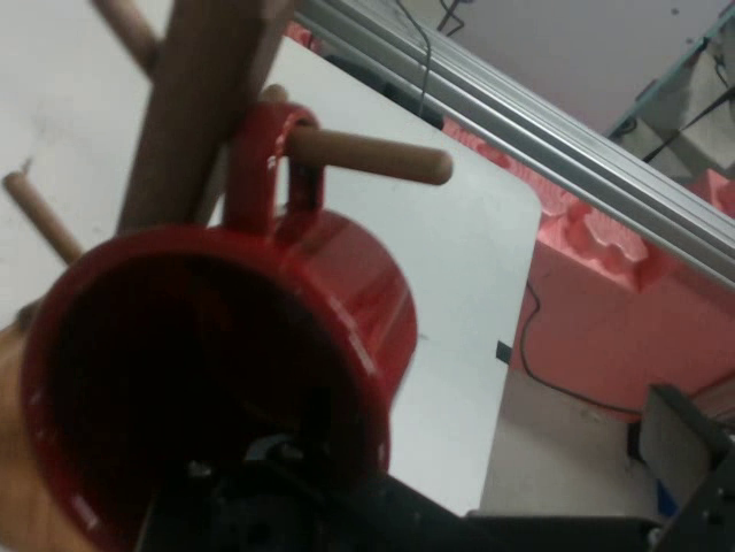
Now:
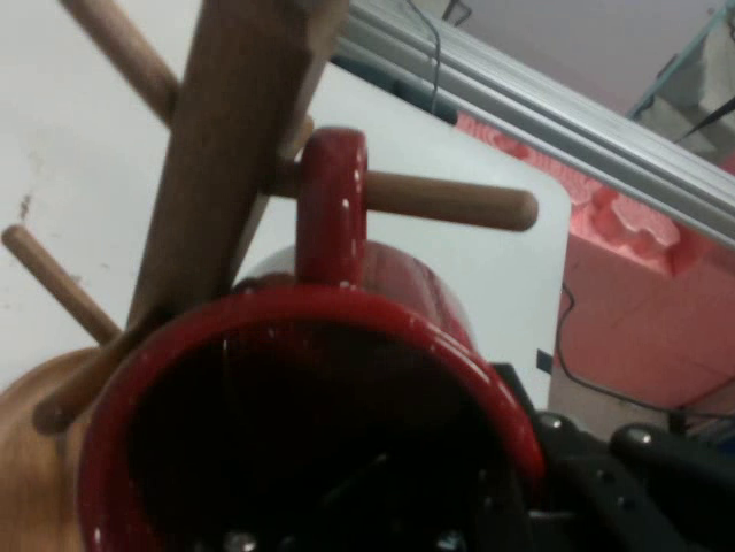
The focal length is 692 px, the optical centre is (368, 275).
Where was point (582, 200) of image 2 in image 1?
[557, 212]
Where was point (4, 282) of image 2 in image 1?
[2, 236]
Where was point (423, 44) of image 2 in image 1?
[414, 50]
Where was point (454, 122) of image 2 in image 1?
[440, 127]
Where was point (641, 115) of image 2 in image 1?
[623, 137]
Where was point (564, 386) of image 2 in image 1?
[529, 393]
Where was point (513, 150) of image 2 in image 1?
[496, 159]
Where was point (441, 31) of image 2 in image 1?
[432, 39]
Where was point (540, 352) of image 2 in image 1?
[500, 344]
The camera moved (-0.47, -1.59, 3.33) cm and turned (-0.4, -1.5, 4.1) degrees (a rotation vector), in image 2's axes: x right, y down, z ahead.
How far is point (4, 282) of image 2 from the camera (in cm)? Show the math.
In image 1: (2, 236)
Lens distortion: small
With the camera's turn undone = (2, 236) rotated by (0.4, 1.5, -4.1) degrees = (23, 257)
Disparity in y = 257 - 282 = -25 px
Pixels from centre = 257 - 275 = -18 px
Depth = (focal length · move down - pixels from centre · move ahead) / disparity = (692 · (-1.59) - (-18) · 3.33) / (-25) = (-1100.28 - (-59.94)) / (-25) = -1040.34 / (-25) = 41.6 cm
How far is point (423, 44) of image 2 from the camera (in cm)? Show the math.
In image 1: (414, 50)
Lens distortion: small
With the camera's turn undone = (414, 50) rotated by (0.4, 1.5, -4.1) degrees = (416, 41)
Disparity in x = 416 - 423 = -7 px, too small to triangulate
Estimated depth ≈ 81.3 cm
